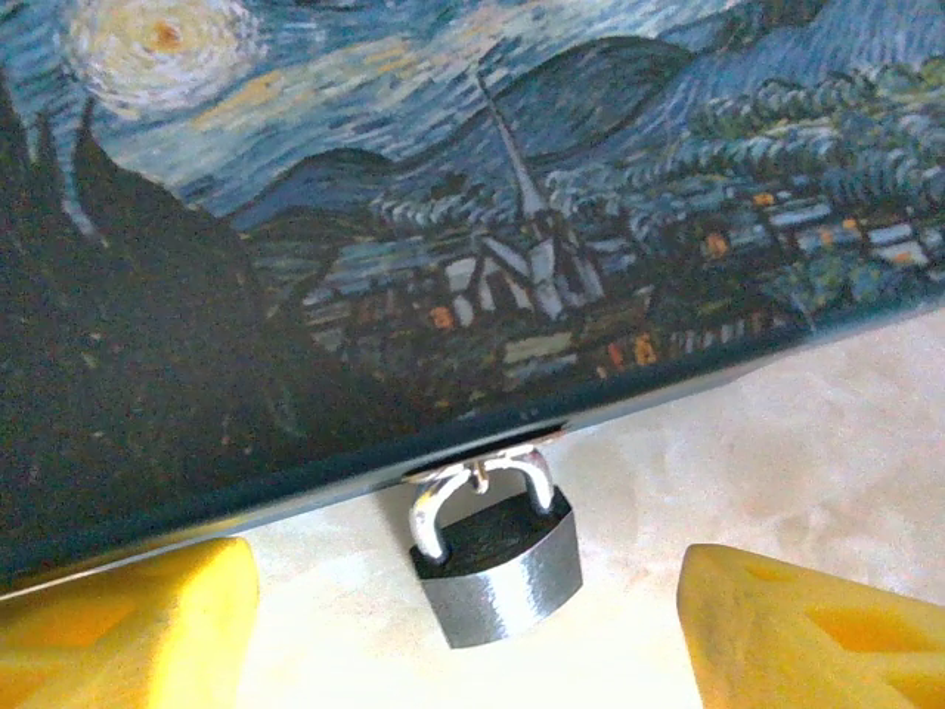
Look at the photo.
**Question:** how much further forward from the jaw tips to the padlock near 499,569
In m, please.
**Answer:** 0.008

